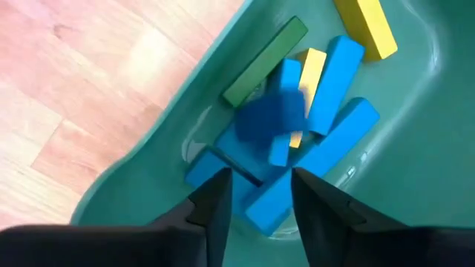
Which way, up or down in the wrist camera picture, should the jaws move so they point straight at the long blue block at (x=345, y=51)?
up
How far apart sideways are the gripper tips and the long green block at (x=294, y=30), and in what direction? Use m. Positive means left.
-0.028
quick one: wrist camera frame, up or down for the fingers to point at the long green block at (x=294, y=30)
up
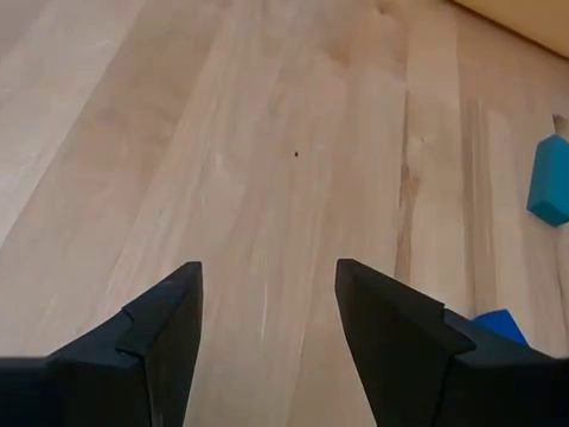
Which way, up or down in the wrist camera picture, should the jaws move so they point straight at the yellow block at (x=564, y=24)?
up
How far apart sideways are the gripper tips and the yellow block at (x=564, y=24), and in what direction? Use m. Positive means left.
-0.277
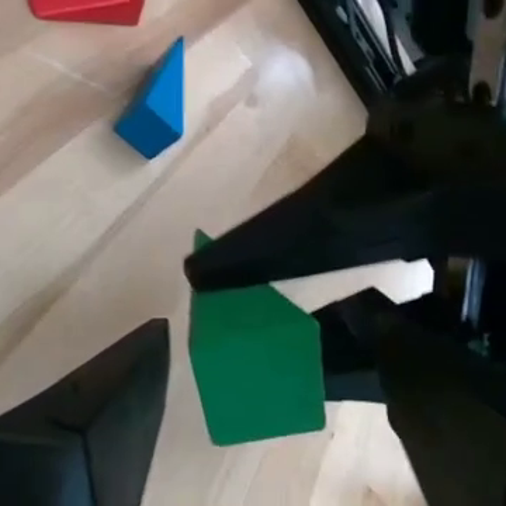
Which way, up or down in the wrist camera picture, should the jaws move so they point straight at the blue block at (x=152, y=121)?
up
How far apart sideways are the gripper tips and the blue block at (x=152, y=121), and in what direction? Use m. Count left as positive.
+0.046
